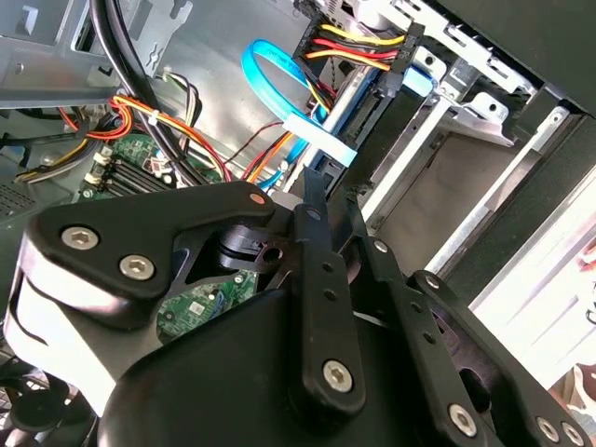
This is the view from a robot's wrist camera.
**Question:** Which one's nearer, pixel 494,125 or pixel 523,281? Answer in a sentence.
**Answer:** The closer one is pixel 494,125.

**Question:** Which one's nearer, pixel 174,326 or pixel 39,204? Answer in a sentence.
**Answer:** The closer one is pixel 39,204.

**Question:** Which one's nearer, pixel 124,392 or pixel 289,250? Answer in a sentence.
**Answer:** The closer one is pixel 124,392.

